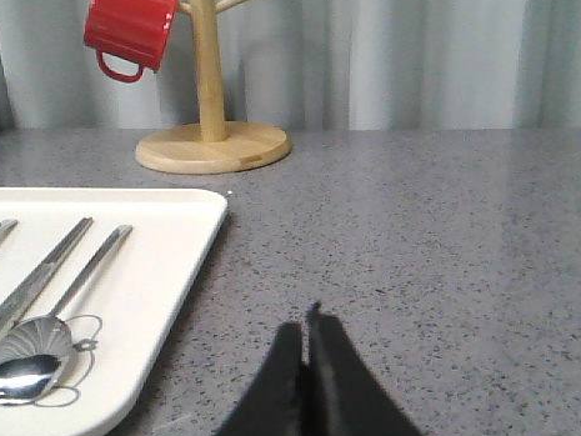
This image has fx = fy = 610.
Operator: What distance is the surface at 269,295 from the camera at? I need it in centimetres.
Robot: 34.5
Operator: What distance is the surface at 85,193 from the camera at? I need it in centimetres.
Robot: 47.1
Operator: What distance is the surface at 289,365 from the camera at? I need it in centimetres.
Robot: 9.4
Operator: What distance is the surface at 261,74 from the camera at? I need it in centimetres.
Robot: 65.4
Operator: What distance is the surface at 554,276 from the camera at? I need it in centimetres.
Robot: 35.6
